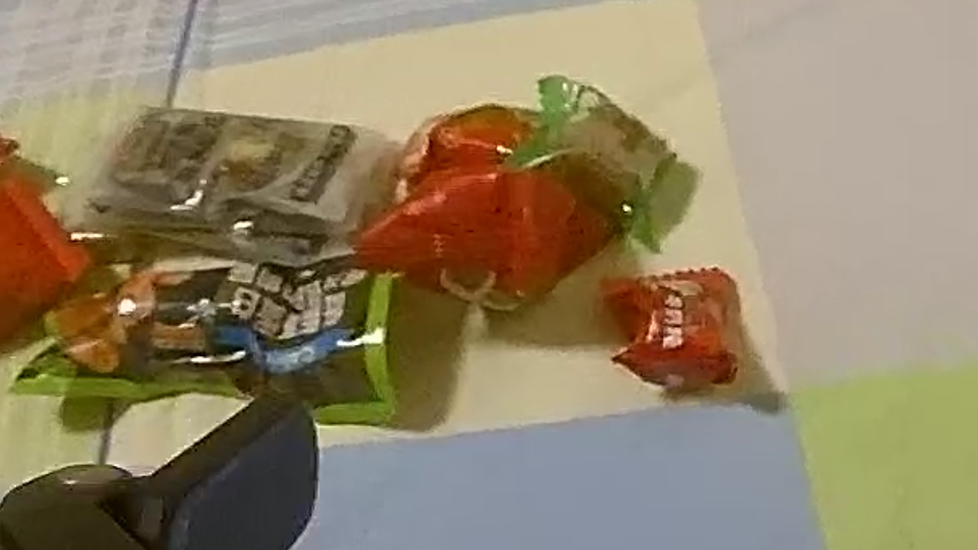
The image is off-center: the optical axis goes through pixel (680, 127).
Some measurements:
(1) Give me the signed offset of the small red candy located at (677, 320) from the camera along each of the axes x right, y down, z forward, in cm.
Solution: (0.3, 4.3, 26.1)
